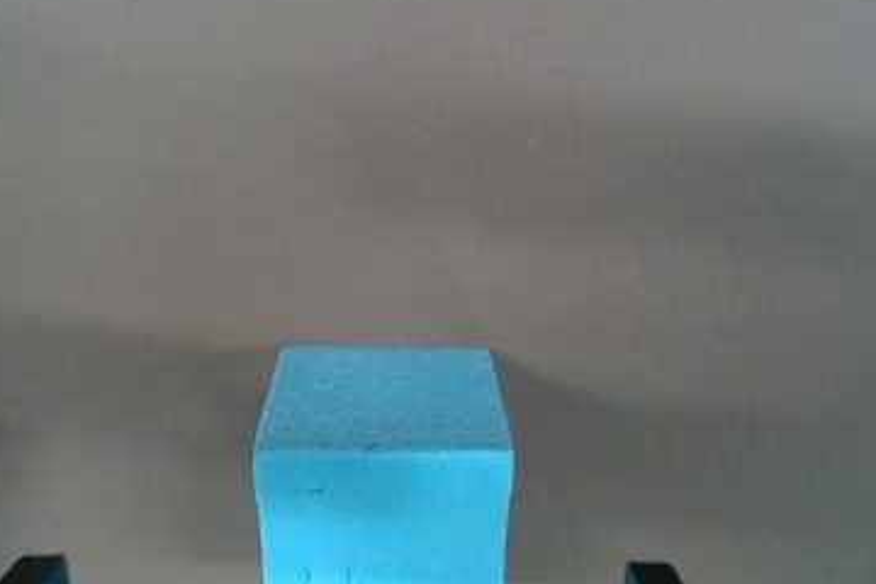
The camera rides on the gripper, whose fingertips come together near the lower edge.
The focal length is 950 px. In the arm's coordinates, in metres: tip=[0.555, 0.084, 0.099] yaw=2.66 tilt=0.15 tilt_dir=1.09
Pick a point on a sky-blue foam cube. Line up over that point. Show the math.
Sky-blue foam cube: at (380, 507)
Going straight down, the gripper lands at: (367, 438)
Error right in the picture ≈ 0.004 m
Error up in the picture ≈ -0.014 m
Picture right, in the arm's axes = (cos(yaw), sin(yaw)) = (cos(2.66), sin(2.66)) = (-0.886, 0.463)
Picture up, in the arm's axes = (-sin(yaw), cos(yaw)) = (-0.463, -0.886)
Move = error right · picture right + error up · picture up = 0.004 · (-0.886, 0.463) + (-0.014) · (-0.463, -0.886) = (0.003, 0.014) m
Goal = tip + move = (0.555, 0.084) + (0.003, 0.014) = (0.558, 0.098) m
Distance to move = √(0.003² + 0.014²) = 0.014 m
Lined up before moving (within 0.02 m)? 0.014 < 0.02, so yes
